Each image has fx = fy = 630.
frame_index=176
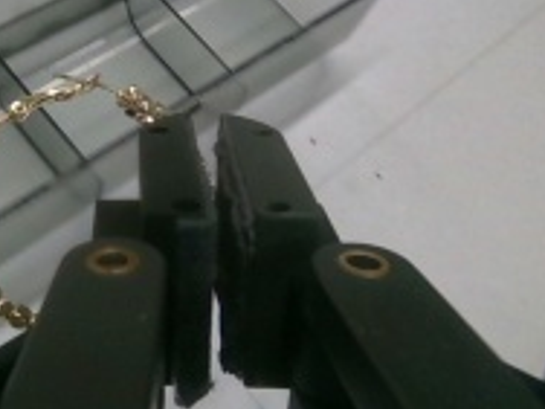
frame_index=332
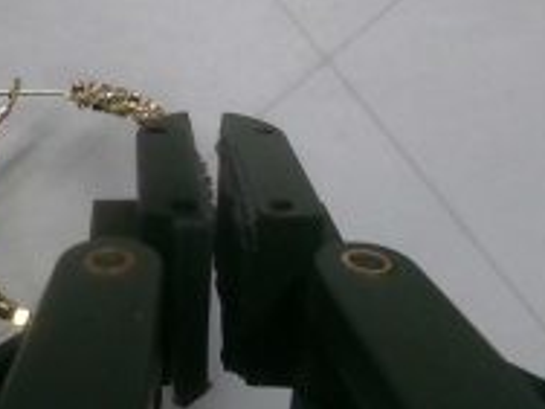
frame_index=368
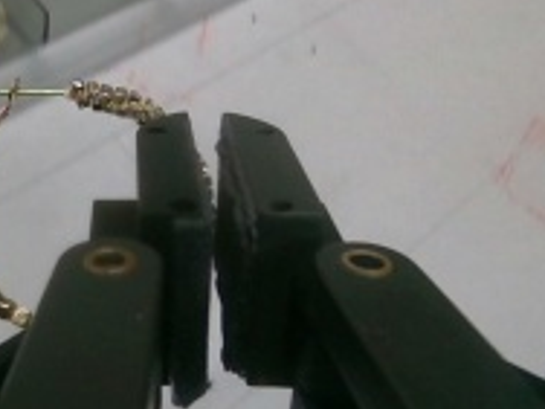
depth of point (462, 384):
0.064 m
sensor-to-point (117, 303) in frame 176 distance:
0.071 m
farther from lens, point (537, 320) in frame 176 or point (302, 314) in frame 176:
Point (537, 320) in frame 176
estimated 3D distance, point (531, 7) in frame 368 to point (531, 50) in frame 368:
0.027 m
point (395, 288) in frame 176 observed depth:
0.079 m
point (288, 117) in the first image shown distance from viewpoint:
0.236 m
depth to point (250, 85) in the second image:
0.130 m
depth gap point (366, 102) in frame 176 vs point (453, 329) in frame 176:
0.180 m
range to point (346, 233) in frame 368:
0.222 m
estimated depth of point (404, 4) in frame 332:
0.144 m
